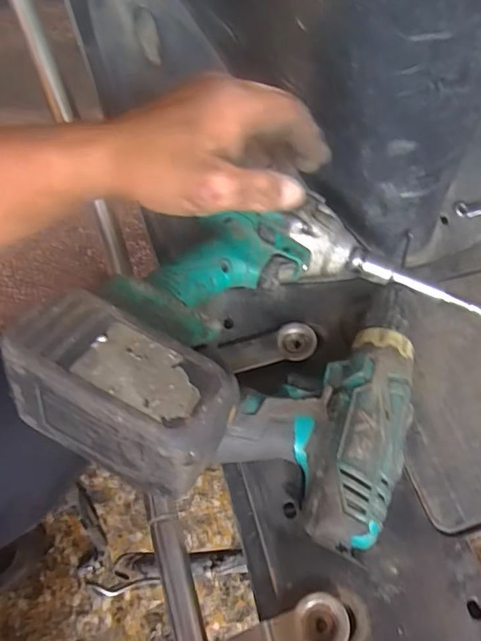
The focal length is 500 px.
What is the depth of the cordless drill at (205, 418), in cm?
30.4
